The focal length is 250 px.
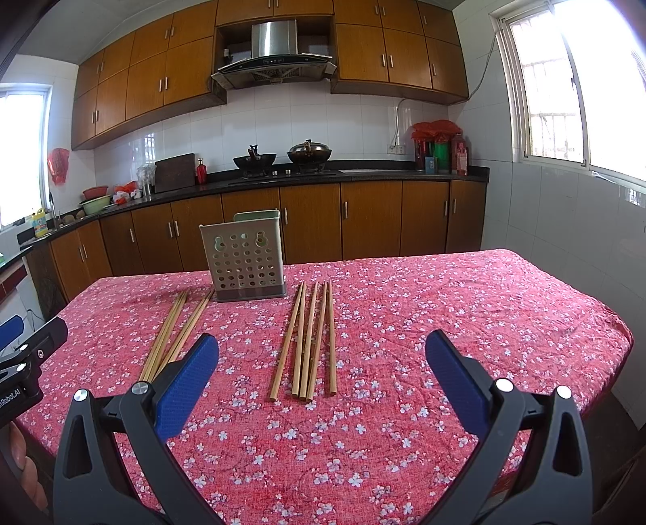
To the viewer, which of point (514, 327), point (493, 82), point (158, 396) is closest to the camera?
point (158, 396)

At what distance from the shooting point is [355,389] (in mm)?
248

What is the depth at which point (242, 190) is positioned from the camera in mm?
1488

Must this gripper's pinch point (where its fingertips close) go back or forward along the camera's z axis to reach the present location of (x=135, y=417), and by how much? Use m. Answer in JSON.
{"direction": "back", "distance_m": 0.083}

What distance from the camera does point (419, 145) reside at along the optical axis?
190.2 cm

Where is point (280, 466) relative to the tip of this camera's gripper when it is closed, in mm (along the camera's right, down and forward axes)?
(-38, 142, 33)

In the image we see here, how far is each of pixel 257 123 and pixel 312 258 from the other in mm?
1256

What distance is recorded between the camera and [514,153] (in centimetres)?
123.8

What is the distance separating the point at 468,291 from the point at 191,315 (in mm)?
512

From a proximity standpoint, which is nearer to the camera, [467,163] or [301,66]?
[301,66]

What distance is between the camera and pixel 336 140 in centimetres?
195.6

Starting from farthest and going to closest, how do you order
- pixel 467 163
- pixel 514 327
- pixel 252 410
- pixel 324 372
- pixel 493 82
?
pixel 467 163, pixel 493 82, pixel 514 327, pixel 324 372, pixel 252 410

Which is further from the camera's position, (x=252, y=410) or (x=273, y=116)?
(x=273, y=116)

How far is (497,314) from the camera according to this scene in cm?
34.3

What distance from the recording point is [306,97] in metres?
1.791

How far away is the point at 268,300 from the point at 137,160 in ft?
8.010

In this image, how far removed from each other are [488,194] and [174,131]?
2.760 metres

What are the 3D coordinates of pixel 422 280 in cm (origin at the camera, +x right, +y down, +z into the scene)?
(20.6, 3.6, 48.3)

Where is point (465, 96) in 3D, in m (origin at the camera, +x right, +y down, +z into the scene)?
(1.216, -1.413, 1.513)

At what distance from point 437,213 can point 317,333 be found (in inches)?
64.30

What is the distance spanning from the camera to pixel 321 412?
0.221 metres

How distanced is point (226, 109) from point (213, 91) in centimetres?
33.2

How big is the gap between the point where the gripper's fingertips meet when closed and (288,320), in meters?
0.259

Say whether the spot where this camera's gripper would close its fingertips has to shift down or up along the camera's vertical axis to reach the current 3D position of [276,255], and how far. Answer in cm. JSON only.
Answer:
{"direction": "up", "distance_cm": 4.9}

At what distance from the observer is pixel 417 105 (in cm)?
187.5

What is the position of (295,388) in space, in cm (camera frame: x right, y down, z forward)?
(-3.0, 13.7, 24.7)

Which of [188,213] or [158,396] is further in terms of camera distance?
[188,213]
